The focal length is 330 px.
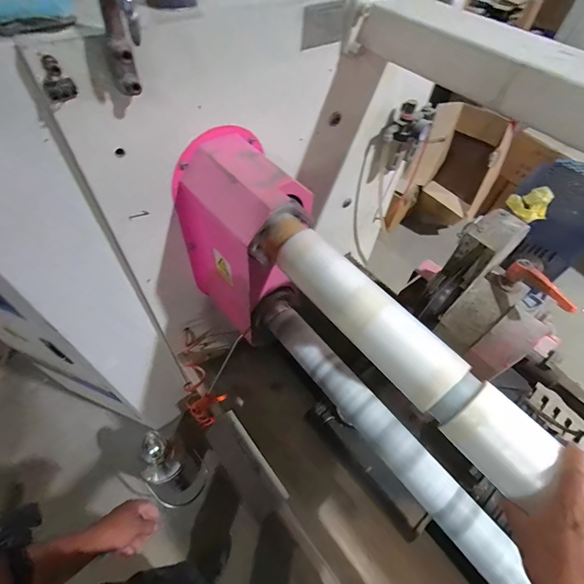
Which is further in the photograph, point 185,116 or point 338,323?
point 185,116

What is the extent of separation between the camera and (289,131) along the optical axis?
72.4 cm

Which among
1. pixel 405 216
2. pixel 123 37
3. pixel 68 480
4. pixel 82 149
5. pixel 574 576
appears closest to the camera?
pixel 574 576

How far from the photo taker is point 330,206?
1040 millimetres

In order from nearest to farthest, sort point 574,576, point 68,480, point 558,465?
point 574,576
point 558,465
point 68,480

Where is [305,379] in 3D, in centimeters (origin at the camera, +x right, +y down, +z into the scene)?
(4.1, 27.4, 103.9)

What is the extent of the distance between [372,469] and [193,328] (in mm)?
606

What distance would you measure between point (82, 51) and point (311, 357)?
24.34 inches

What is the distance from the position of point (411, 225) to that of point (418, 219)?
0.184 feet

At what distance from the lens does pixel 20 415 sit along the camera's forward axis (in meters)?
1.368

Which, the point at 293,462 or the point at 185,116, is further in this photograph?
the point at 293,462

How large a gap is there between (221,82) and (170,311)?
564 mm

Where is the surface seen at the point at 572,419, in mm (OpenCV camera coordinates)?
(837, 382, 989)

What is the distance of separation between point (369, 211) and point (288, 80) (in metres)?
0.660

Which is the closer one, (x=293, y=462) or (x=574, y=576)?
(x=574, y=576)

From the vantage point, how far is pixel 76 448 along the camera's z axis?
1.352m

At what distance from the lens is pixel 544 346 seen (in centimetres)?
90.1

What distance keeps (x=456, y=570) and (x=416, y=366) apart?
0.793 metres

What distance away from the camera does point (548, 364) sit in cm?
86.6

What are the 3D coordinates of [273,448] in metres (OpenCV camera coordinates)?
(-0.056, 0.489, 1.037)

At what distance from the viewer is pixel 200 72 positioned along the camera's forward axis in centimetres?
51.7

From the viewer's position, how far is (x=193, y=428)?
133.7 centimetres

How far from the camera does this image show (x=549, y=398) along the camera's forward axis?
105.0cm
